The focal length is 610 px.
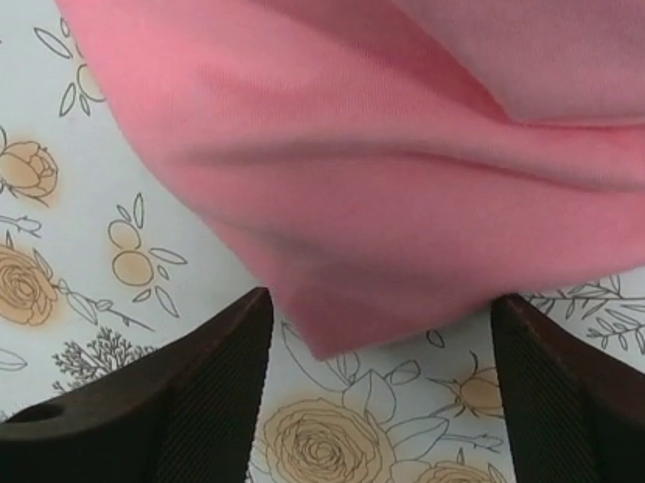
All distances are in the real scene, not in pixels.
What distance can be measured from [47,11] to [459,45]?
0.347 feet

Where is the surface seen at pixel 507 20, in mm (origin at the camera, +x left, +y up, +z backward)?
(-31, 37, -98)

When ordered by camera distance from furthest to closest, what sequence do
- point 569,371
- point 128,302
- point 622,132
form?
point 128,302 → point 622,132 → point 569,371

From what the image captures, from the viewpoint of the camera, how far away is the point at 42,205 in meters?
0.178

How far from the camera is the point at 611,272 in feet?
0.426

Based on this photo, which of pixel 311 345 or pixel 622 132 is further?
pixel 311 345

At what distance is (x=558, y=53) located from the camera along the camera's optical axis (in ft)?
0.323

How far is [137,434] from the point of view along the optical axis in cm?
7.4

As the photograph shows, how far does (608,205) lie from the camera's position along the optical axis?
124 millimetres

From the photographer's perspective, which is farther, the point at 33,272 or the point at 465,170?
the point at 33,272

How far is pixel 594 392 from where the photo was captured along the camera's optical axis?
0.267 feet

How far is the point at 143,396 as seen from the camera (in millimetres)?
85

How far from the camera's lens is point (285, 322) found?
17.0cm

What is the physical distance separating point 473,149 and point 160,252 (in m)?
0.092

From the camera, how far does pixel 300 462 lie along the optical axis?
188mm

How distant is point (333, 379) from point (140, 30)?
103 millimetres

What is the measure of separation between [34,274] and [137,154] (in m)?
0.057

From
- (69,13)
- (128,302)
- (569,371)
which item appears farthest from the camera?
(128,302)

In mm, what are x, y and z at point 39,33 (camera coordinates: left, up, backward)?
(70, 52, -157)

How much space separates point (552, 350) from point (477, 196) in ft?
0.144

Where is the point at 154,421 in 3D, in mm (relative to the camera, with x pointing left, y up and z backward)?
(21, -22, -79)

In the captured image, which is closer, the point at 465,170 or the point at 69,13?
the point at 465,170

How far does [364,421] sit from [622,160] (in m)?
0.103
